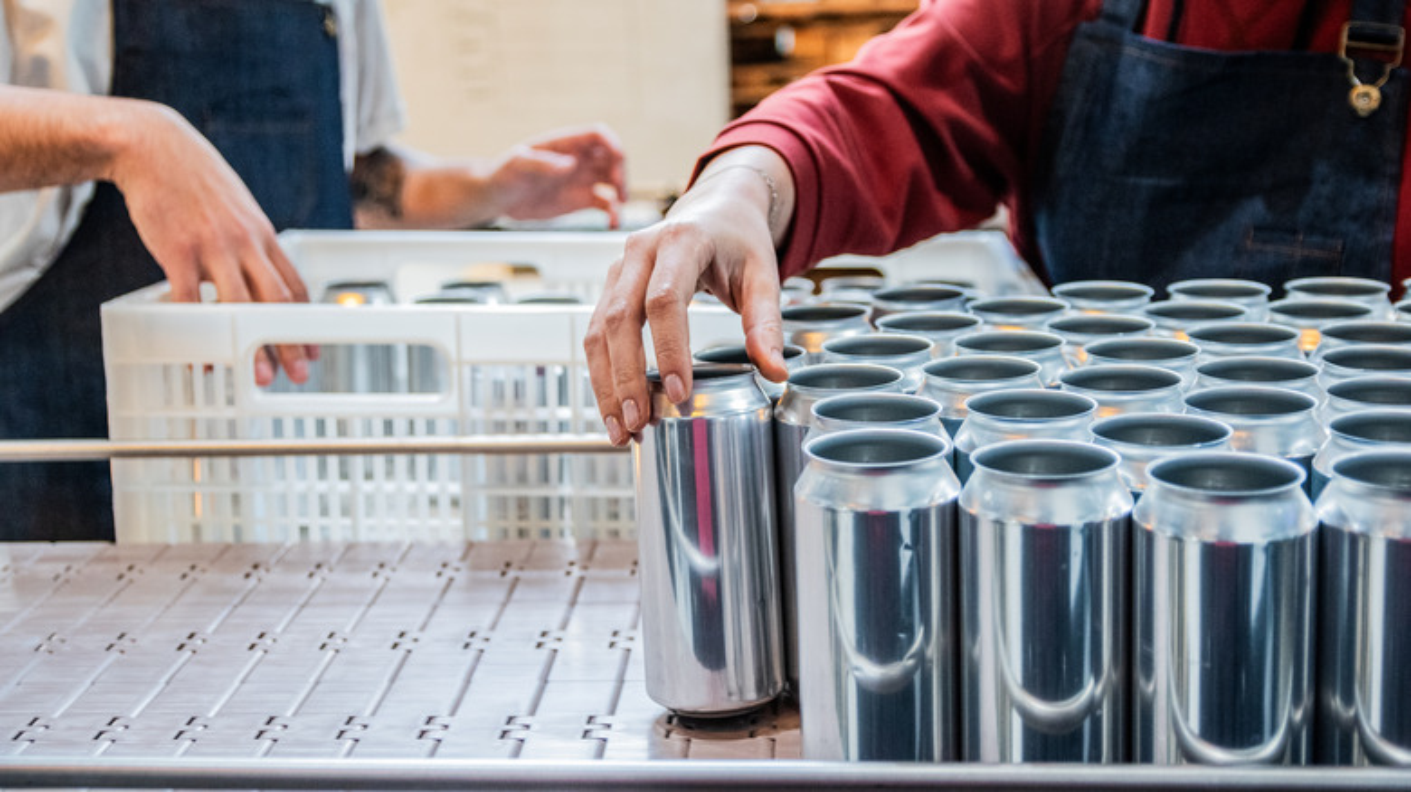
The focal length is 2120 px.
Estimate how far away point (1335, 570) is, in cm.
76.0
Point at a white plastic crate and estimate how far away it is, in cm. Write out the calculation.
Position in the image: (375, 492)
Opposite edges: (109, 422), (738, 340)
Span in pixels = sqrt((738 - 109)^2 + (422 - 340)^2) = 634 px
Actual span ≈ 36.4 cm
Distance from the camera = focal length * actual span / span in pixels = 2120 * 36.4 / 634 = 121.7 cm
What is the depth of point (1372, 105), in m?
1.256
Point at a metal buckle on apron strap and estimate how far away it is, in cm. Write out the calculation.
Position in the image: (1375, 51)
Opposite edges: (1363, 116), (1375, 22)
Span in pixels = sqrt((1375 - 1363)^2 + (116 - 22)^2) = 95 px
Actual span ≈ 5.5 cm
Distance from the camera = focal length * actual span / span in pixels = 2120 * 5.5 / 95 = 122.7 cm
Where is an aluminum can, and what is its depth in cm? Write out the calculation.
Position in the image: (710, 546)
Opposite edges: (706, 366), (710, 716)
Span in pixels = sqrt((710 - 706)^2 + (716 - 366)^2) = 350 px
Actual span ≈ 14.9 cm
Distance from the camera = focal length * actual span / span in pixels = 2120 * 14.9 / 350 = 90.3 cm
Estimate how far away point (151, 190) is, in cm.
127.4
